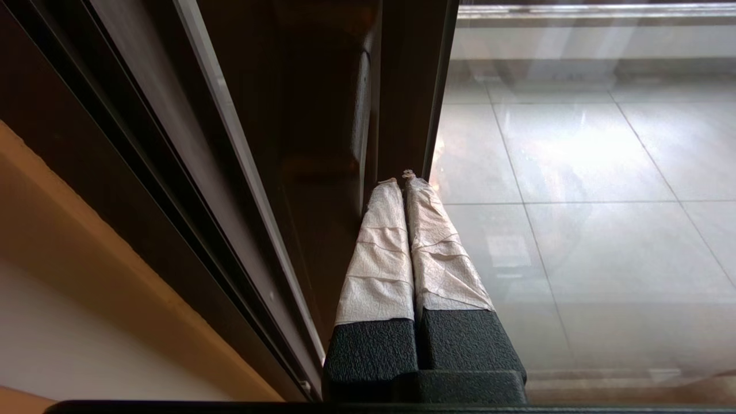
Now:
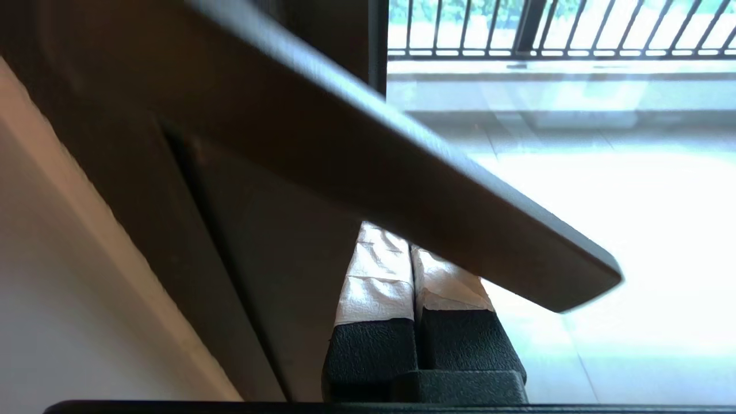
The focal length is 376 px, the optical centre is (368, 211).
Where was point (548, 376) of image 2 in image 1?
[523, 319]
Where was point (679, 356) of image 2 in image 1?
[646, 301]
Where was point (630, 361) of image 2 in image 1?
[600, 306]
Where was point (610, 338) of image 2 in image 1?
[585, 285]
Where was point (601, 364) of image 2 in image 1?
[573, 309]
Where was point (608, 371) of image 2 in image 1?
[579, 315]
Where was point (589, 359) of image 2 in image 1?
[563, 304]
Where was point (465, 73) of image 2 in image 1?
[460, 20]
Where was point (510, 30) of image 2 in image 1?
out of view
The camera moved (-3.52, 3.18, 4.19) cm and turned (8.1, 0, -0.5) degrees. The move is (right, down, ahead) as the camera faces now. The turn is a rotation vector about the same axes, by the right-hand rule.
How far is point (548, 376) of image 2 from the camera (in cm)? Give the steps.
Match in image 1: (523, 319)
Lens distortion: small
With the camera's turn undone = (523, 319) rotated by (-8.1, 0, 0.5) degrees = (530, 381)
Shift in x = 530 - 548 = -18 px
Pixels from centre = 530 - 368 = 162 px
Depth = (focal length · move right - pixels from centre · move ahead) / shift = (376 · (-3.52) - 162 · 4.19) / (-18) = (-1323.52 - 678.78) / (-18) = -2002.3 / (-18) = 111.2 cm
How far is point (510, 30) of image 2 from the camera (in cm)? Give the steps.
Match in image 1: out of view, so can't triangulate
Depth ≈ 184.0 cm
